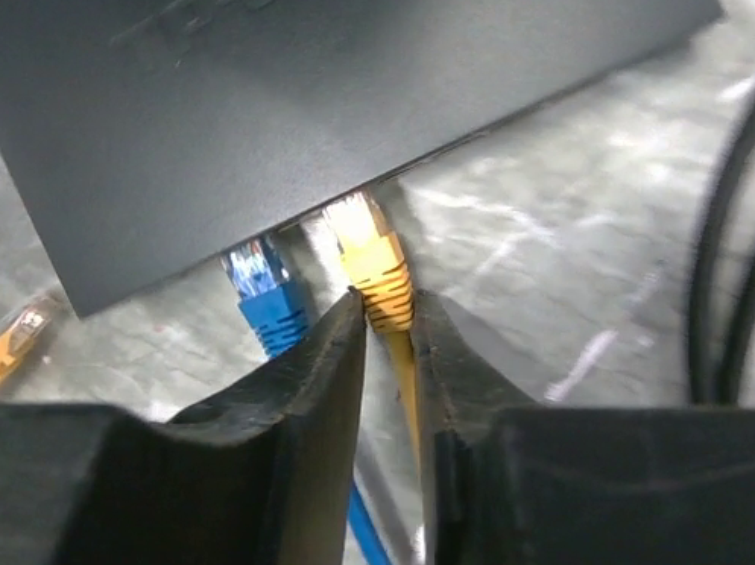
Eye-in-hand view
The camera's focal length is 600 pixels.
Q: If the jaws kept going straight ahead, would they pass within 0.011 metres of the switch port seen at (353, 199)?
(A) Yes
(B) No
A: B
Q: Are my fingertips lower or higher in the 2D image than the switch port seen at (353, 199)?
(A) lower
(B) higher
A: A
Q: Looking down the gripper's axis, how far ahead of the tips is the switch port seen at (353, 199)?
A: 0.5 inches
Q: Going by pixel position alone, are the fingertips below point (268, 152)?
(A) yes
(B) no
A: A
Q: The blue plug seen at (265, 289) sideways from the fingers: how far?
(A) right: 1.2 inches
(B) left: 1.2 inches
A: B
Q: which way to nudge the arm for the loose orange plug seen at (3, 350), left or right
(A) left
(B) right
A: A
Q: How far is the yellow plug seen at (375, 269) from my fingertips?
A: 0.5 inches
